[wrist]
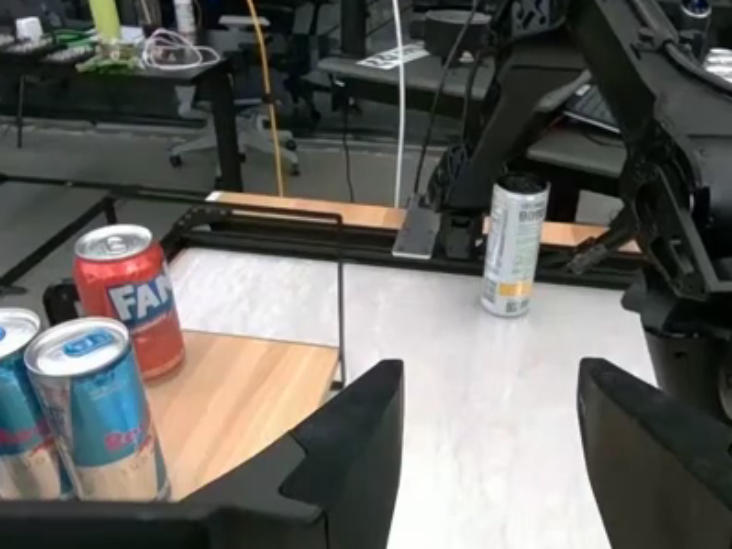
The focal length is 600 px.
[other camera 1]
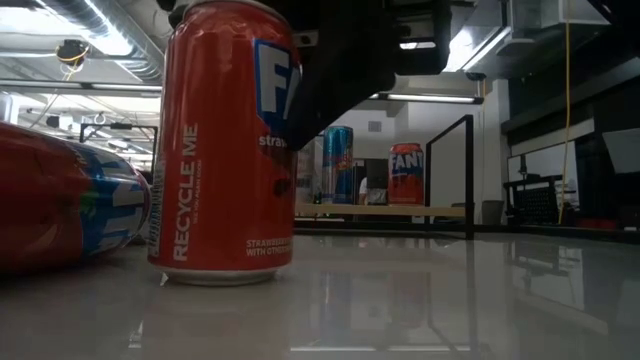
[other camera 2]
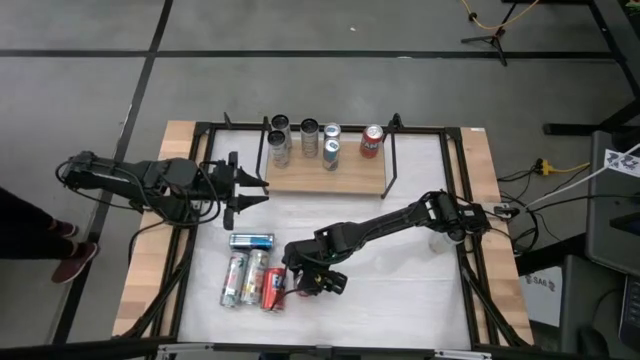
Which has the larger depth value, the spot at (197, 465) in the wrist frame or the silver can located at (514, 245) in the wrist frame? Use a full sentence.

Comparing the spot at (197, 465) in the wrist frame with the silver can located at (514, 245) in the wrist frame, the object at greater depth is the silver can located at (514, 245) in the wrist frame.

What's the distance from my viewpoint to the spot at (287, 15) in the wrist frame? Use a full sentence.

The distance between the camera and the spot at (287, 15) in the wrist frame comes out to 317.9 centimeters.

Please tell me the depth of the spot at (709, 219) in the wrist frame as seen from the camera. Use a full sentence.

Relative to the camera, the spot at (709, 219) in the wrist frame sits at a depth of 21.2 centimeters.

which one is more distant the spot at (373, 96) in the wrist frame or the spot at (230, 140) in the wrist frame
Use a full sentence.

Of the spot at (373, 96) in the wrist frame and the spot at (230, 140) in the wrist frame, the more remote from the camera is the spot at (230, 140) in the wrist frame.

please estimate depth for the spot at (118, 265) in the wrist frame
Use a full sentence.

In camera coordinates, the spot at (118, 265) in the wrist frame has a depth of 44.2 centimeters.

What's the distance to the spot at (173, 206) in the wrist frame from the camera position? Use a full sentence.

The z-distance from the camera to the spot at (173, 206) in the wrist frame is 263.2 centimeters.

